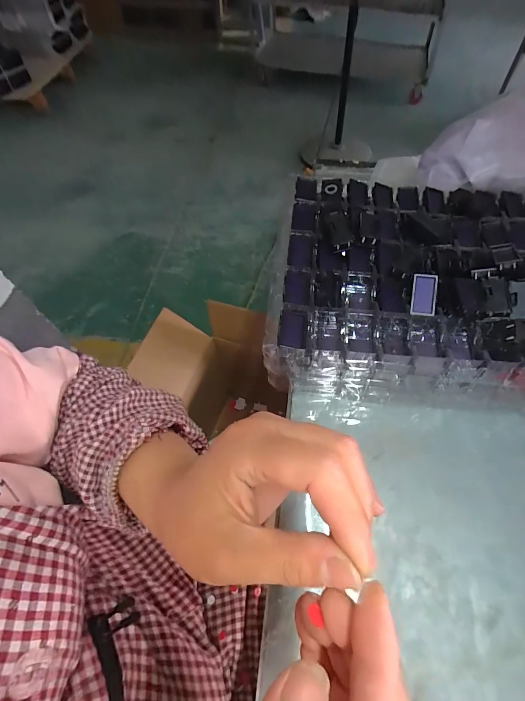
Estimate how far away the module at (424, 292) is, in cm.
35.2
